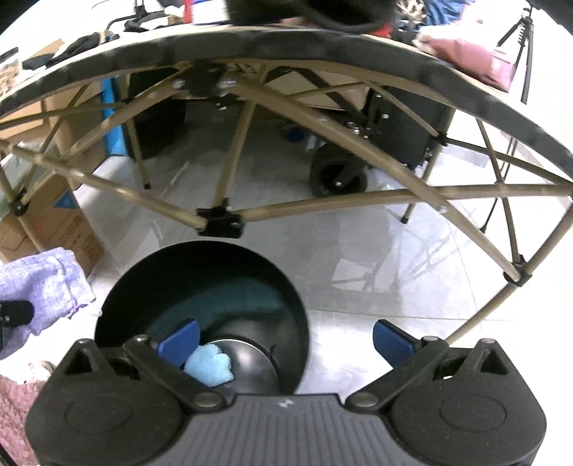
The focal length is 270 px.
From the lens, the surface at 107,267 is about 575 millimetres away.
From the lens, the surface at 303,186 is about 819 millimetres away.
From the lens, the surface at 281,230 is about 696 millimetres away.
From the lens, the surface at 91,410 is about 42 millimetres away.
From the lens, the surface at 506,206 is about 303 millimetres away.
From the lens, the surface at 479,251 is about 728 millimetres away.
